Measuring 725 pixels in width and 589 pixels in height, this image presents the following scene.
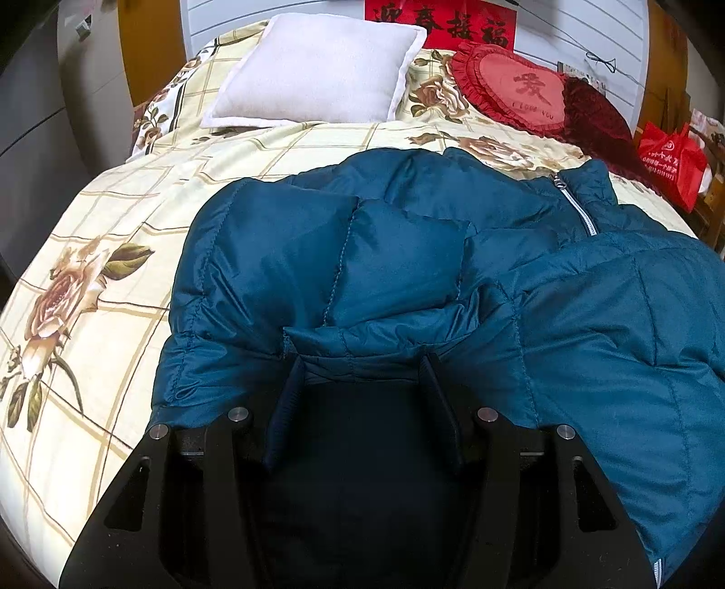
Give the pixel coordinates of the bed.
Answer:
(113, 317)

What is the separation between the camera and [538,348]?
103 millimetres

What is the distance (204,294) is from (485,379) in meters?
0.12

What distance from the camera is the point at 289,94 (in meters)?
0.42

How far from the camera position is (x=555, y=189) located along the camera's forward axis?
164 mm

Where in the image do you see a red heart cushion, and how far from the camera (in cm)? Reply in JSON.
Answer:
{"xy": [516, 85], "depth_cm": 54.0}

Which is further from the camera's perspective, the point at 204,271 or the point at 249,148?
the point at 249,148

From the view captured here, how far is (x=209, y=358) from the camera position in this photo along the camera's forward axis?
0.10 meters

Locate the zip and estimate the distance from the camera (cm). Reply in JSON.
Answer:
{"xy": [578, 207], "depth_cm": 14.6}

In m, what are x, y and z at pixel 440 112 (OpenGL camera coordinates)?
(0.206, 0.464, -0.569)

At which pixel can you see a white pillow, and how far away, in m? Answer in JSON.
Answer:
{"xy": [317, 68], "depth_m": 0.402}

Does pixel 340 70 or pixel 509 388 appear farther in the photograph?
pixel 340 70

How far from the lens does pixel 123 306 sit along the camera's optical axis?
0.16 metres

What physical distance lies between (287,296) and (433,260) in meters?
0.07

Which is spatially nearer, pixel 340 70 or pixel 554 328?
pixel 554 328

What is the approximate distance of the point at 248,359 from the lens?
106mm

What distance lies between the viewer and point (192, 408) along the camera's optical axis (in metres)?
0.09

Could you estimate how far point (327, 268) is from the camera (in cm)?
11.6

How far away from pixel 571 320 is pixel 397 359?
8.4 centimetres

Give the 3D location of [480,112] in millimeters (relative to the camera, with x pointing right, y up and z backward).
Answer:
(350, 532, -621)

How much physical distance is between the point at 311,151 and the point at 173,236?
0.20m
